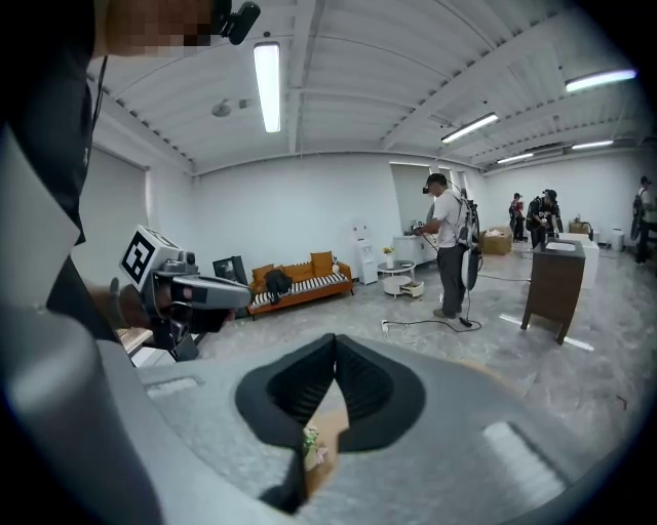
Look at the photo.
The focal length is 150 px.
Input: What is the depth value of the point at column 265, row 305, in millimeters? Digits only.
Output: 2225
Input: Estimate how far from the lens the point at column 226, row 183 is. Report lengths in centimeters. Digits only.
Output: 254
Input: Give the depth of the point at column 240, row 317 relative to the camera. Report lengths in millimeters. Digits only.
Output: 2429
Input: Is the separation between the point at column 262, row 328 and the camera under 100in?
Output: yes
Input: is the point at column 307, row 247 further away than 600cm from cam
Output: no
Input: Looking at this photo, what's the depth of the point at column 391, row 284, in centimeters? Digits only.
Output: 233
